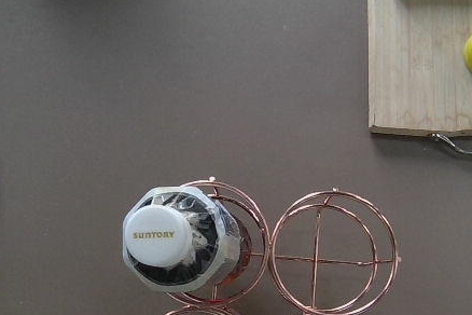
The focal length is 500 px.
Question: Where along the depth axis is the white cap at <157, 238>, counting from the camera? Reply in plain English.
Answer: Close to 27.8 centimeters.

Question: Where along the depth axis is the looped handle at <438, 136>, counting from the camera? Reply in plain English.
Answer: Close to 50.1 centimeters.

Question: Set the gripper width for the white cap at <157, 238>: how wide is it? Reply in plain English.
Answer: roughly 3.8 centimeters

